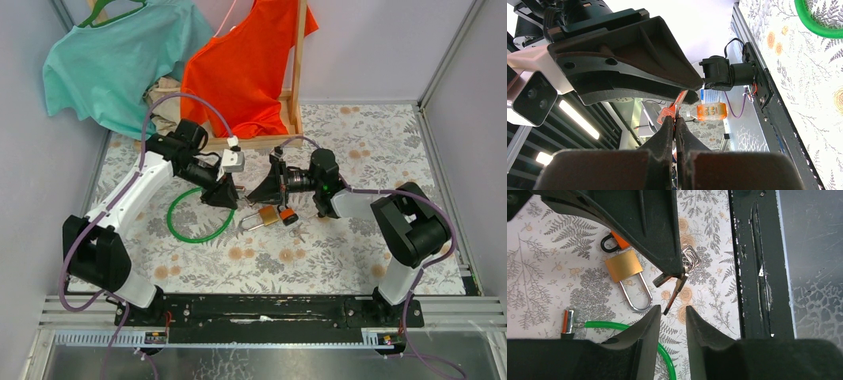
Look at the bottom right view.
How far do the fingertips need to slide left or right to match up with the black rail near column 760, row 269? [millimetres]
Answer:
Right by 193 mm.
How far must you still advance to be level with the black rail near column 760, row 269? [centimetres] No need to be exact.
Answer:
19 cm.
